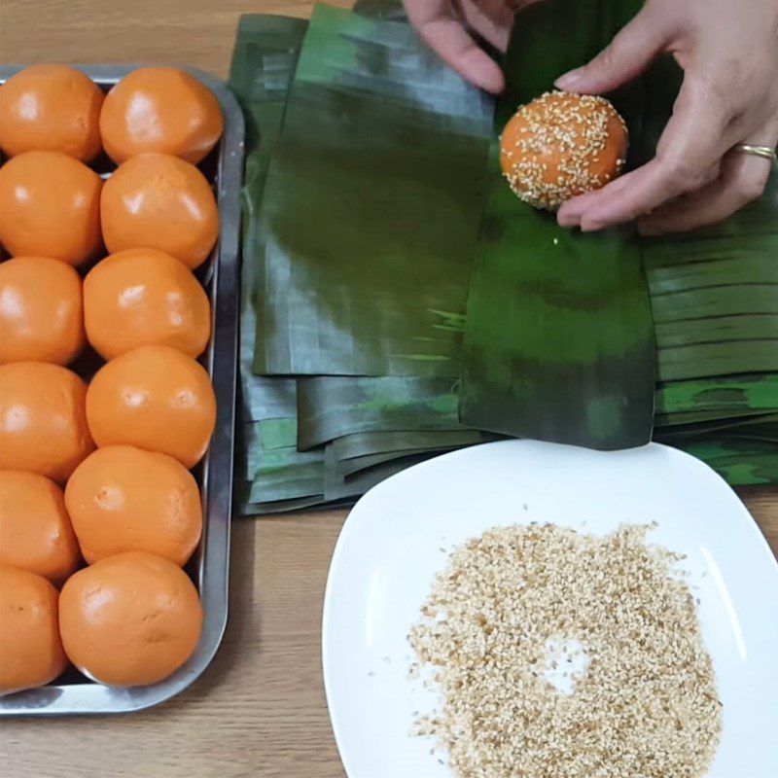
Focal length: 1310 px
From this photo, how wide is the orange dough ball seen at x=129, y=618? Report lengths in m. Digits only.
0.064
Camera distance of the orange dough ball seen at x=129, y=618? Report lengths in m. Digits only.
0.583
